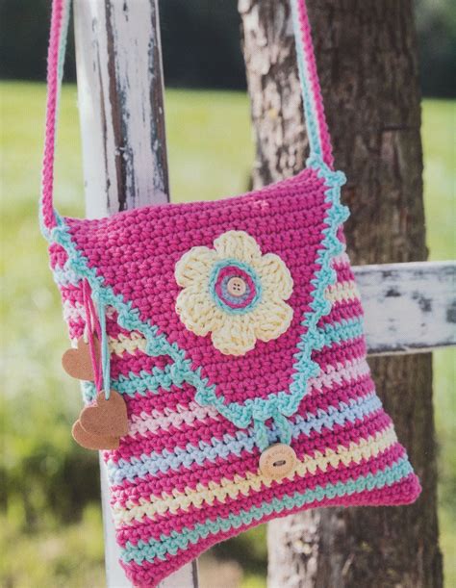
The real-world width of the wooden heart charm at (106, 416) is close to 3 cm.
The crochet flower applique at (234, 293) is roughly 8 cm across.
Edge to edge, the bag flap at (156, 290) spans 19 cm.
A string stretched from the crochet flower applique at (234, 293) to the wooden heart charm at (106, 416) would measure 12 cm.
